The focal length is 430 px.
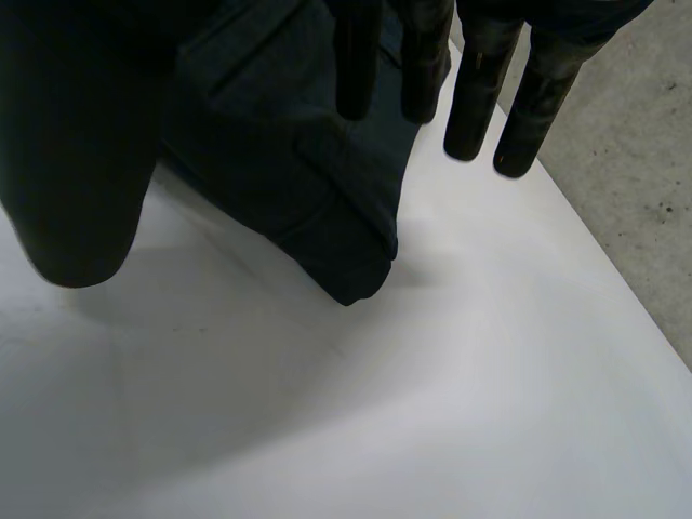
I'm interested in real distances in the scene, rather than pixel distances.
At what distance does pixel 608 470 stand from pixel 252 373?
0.202 meters

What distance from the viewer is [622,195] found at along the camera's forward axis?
1.633 feet

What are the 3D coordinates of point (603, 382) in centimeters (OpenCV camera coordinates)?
(17.1, 8.3, 27.6)

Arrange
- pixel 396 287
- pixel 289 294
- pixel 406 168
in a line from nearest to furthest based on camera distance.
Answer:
pixel 289 294, pixel 396 287, pixel 406 168

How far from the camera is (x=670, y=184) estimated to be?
18.31 inches

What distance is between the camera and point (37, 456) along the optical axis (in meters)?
0.085

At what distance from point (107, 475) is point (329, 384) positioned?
67mm

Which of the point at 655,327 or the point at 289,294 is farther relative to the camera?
the point at 655,327

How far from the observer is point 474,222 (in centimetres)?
28.7

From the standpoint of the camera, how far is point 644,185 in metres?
0.482

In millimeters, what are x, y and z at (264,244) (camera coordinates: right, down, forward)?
(-28, -4, 156)

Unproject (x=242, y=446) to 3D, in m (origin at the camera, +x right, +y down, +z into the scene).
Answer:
(-0.026, 0.050, 0.111)

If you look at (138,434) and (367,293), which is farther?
(367,293)

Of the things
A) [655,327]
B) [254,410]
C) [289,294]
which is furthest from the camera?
[655,327]

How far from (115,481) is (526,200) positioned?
397mm

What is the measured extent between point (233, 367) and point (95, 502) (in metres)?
0.044

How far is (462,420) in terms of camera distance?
0.169m

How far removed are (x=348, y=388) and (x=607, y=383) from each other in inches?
8.81

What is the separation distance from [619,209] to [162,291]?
540 millimetres

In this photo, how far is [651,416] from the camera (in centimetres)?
29.5

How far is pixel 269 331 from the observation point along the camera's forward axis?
137 millimetres

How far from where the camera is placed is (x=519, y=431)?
18.7cm

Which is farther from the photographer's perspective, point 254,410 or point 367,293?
point 367,293
